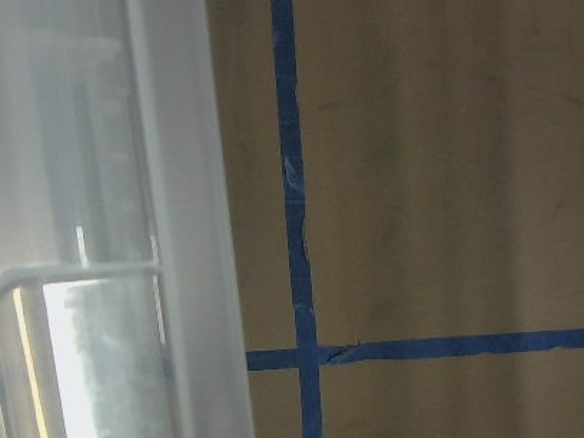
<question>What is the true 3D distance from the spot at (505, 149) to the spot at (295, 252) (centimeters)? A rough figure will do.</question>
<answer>The spot at (505, 149) and the spot at (295, 252) sit about 11 cm from each other.</answer>
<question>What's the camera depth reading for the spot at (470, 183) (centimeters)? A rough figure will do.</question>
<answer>The scene depth at the spot at (470, 183) is 32 cm.</answer>
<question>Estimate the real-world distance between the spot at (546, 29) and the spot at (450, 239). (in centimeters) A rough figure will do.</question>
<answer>The estimated distance from the spot at (450, 239) to the spot at (546, 29) is 10 cm.</answer>
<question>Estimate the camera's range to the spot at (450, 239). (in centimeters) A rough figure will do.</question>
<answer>The spot at (450, 239) sits 32 cm from the camera.</answer>
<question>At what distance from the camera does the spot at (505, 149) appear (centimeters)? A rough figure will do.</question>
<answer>The spot at (505, 149) sits 31 cm from the camera.</answer>
